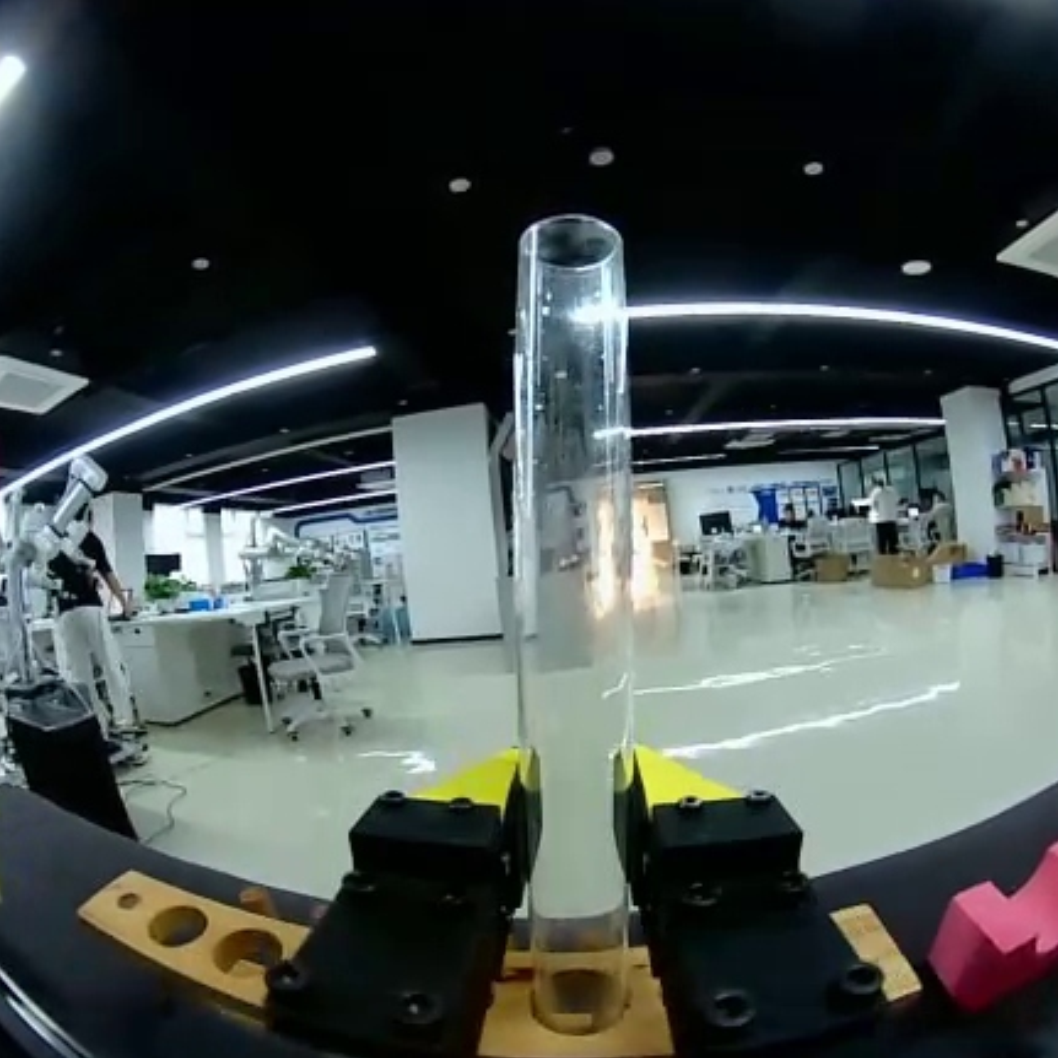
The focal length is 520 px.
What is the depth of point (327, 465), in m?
5.237
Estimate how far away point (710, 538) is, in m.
5.381
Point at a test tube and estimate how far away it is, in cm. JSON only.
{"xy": [575, 560], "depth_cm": 10.1}
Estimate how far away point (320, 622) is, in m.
2.899
